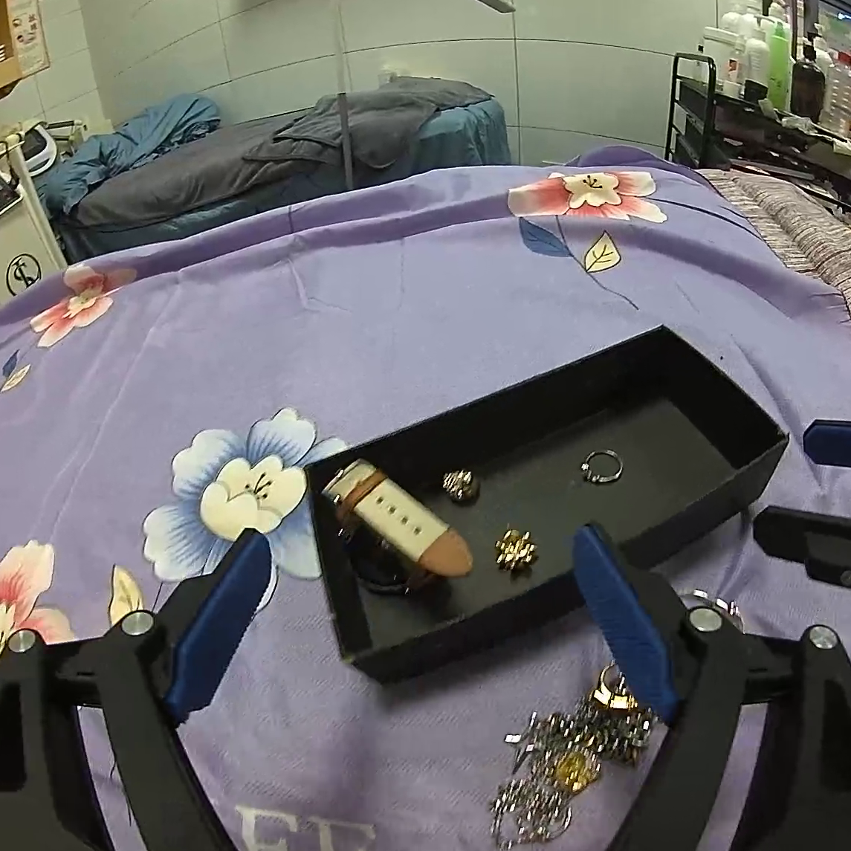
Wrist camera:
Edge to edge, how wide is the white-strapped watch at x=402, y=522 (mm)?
18mm
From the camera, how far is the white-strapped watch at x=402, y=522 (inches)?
6.0in
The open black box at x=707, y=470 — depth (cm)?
19.4cm
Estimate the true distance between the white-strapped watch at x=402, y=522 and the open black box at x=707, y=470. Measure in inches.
6.1in
